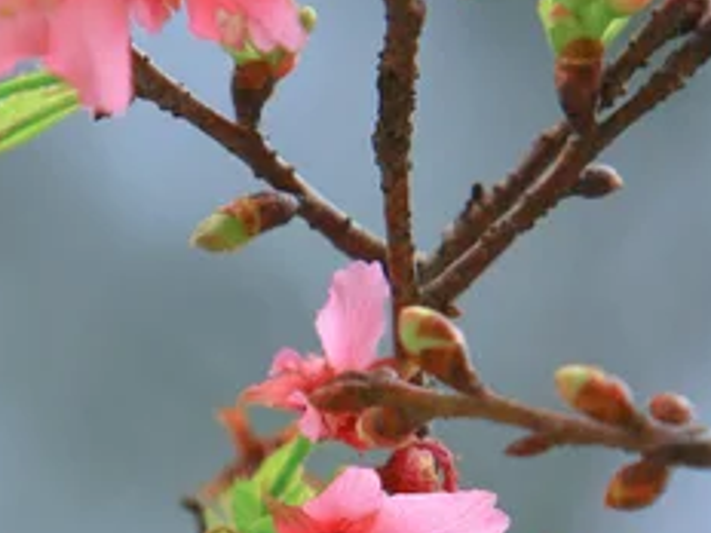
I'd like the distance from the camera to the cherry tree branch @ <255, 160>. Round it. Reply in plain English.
Roughly 28cm.
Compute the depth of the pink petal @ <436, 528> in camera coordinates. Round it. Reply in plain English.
27cm, roughly.
